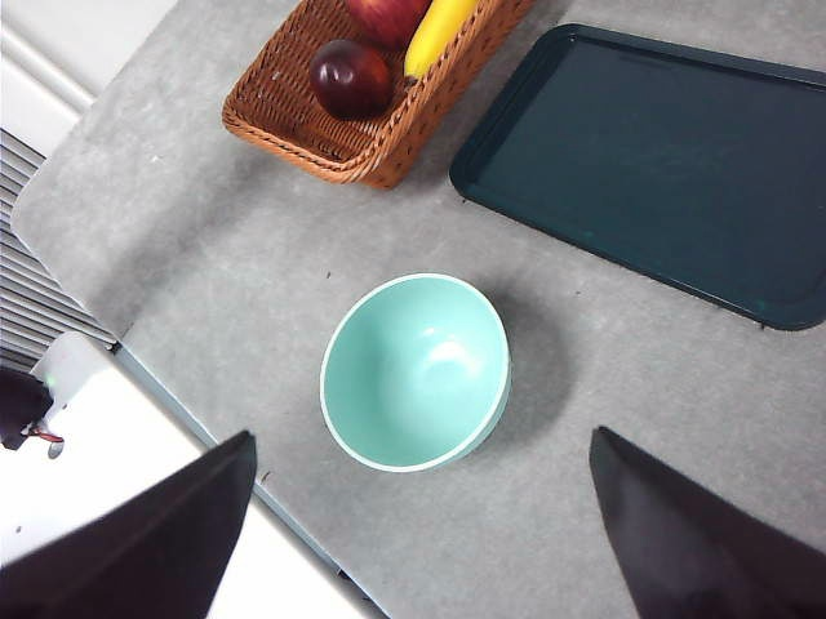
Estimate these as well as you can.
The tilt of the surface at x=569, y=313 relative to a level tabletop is 0°.
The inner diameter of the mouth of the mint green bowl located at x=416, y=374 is 0.103 meters.
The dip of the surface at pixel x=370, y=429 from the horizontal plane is 79°.
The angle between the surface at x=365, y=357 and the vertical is 6°.
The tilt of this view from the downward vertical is 34°.
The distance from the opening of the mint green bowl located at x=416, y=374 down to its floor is 0.069 meters.
